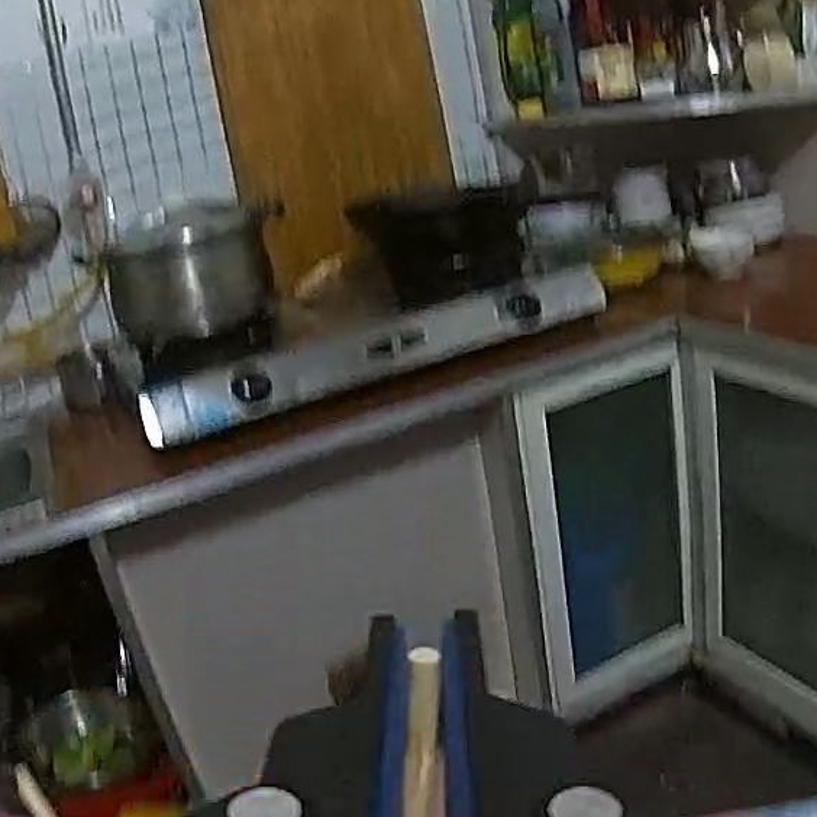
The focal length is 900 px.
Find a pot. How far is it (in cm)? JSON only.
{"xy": [193, 261], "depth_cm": 118.8}
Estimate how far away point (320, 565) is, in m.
1.24
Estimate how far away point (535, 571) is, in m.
1.34
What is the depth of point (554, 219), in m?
1.66
